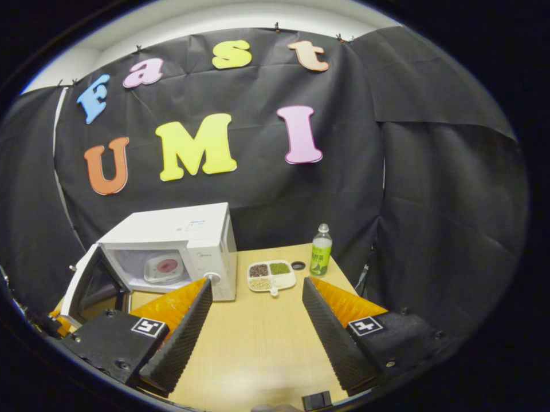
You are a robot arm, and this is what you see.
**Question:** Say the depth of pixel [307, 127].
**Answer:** 776 millimeters

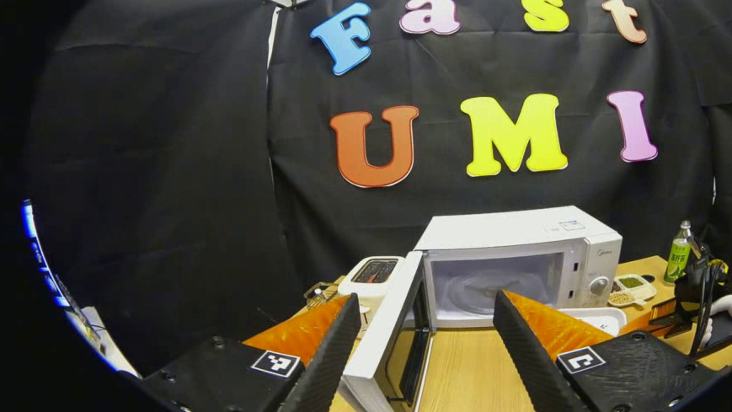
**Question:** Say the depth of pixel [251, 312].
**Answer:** 847 millimeters

